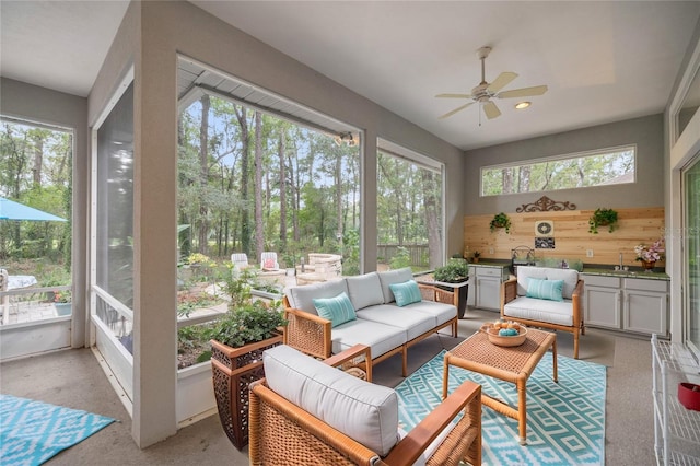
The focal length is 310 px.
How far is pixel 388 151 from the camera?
4.60 m

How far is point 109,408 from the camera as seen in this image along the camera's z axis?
2488 mm

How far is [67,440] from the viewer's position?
2.10 m

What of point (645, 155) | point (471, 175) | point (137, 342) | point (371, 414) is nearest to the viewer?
point (371, 414)

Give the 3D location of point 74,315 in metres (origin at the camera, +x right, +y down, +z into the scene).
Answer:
(-3.37, 1.01, 3.78)

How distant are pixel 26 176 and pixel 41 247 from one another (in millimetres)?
808

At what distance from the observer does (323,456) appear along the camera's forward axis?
1156 mm

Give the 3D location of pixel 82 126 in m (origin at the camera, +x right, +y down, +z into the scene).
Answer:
(-3.27, -1.30, 3.77)

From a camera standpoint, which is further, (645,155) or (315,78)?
(645,155)

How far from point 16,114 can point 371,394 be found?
4649 mm

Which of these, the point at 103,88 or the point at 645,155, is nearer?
the point at 103,88

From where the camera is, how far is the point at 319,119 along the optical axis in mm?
3551

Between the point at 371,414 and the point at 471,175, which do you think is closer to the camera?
the point at 371,414

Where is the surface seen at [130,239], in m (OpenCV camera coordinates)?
(-1.80, 0.05, 2.53)

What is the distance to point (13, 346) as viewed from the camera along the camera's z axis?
3.42 meters

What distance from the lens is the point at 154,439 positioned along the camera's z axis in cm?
208

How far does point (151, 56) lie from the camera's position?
83.0 inches

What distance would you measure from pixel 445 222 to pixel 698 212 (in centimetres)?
333

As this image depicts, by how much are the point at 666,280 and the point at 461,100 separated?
344cm

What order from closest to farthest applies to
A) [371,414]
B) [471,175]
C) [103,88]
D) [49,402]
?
[371,414], [49,402], [103,88], [471,175]

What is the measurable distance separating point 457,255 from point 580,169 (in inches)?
95.8

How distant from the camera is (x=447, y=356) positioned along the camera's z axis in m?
2.43

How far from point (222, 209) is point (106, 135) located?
1.86 meters
